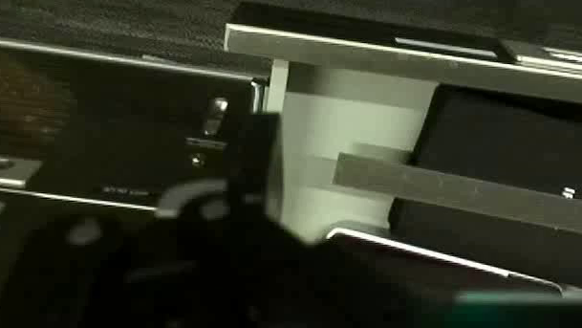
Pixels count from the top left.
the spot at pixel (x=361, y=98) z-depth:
51.8 cm
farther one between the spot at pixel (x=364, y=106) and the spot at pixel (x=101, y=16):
the spot at pixel (x=101, y=16)
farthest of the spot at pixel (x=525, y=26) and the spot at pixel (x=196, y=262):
the spot at pixel (x=525, y=26)
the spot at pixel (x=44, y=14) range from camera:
137.7 cm
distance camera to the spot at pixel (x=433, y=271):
55.7 cm
